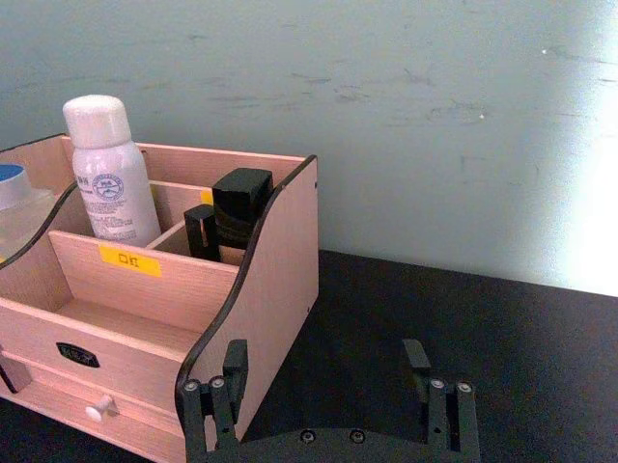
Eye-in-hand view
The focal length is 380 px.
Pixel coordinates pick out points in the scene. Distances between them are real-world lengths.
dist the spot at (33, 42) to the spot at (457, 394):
57.0cm
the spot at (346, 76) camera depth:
35.2cm
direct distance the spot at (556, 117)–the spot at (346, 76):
18.3cm
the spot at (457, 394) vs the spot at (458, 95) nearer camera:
the spot at (457, 394)
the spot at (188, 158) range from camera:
33.5cm
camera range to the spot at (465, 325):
32.2cm
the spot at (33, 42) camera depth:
45.0cm
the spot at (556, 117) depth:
31.4cm
